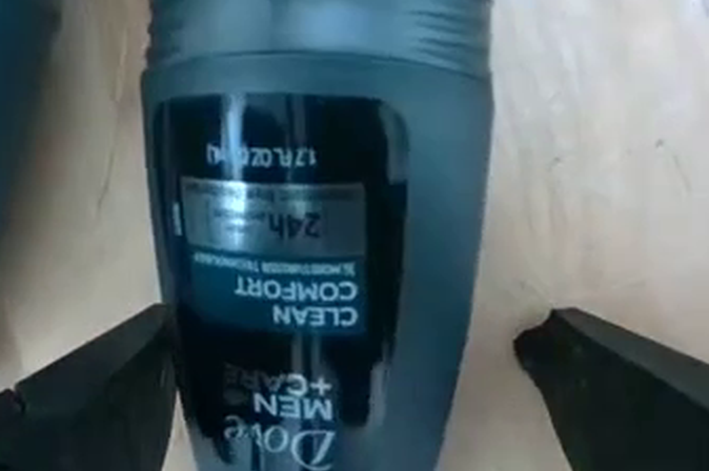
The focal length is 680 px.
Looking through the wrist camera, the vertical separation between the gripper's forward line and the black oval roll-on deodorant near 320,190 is 31 millimetres up.
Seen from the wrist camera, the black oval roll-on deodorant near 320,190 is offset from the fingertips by 7 millimetres left.
